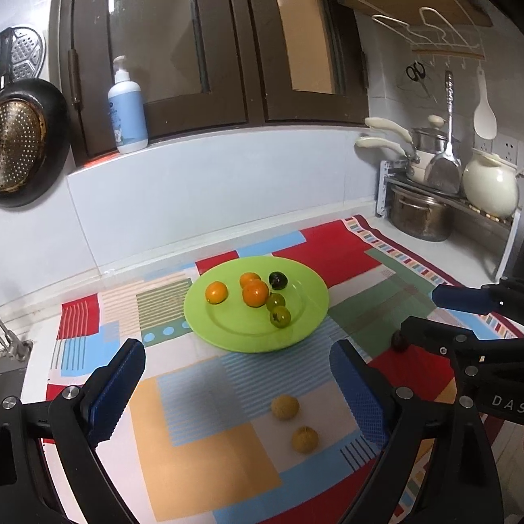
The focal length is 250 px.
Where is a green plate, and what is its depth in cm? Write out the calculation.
Location: (234, 326)
Endpoints: (183, 311), (328, 298)
Size in pixels = √((328 − 183)² + (311 − 298)²) = 146 px
Real size ≈ 21.2 cm
Distance from the camera = focal length × real size / size in pixels = 250 × 21.2 / 146 = 36.3 cm
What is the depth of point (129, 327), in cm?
36.2
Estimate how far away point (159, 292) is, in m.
0.425
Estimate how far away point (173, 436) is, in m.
0.213
